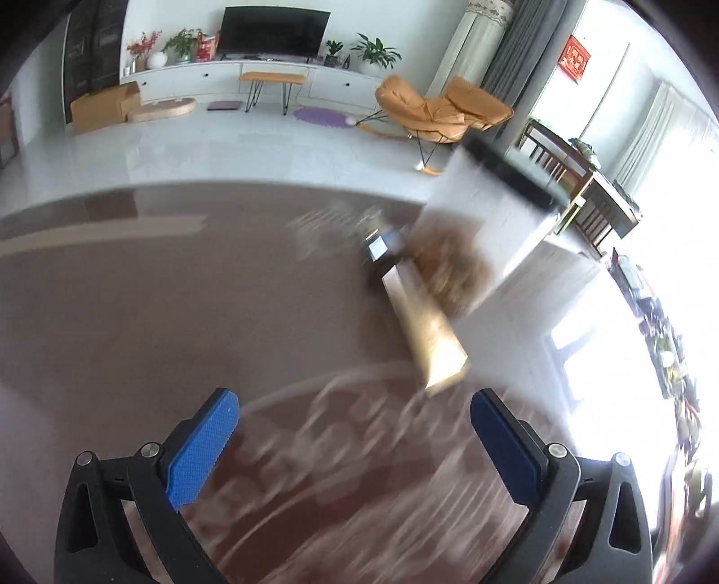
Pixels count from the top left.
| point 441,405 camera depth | 15.8cm |
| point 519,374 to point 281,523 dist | 19.7cm |
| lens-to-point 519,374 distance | 19.0cm |
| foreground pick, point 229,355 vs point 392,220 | Point 229,355 |
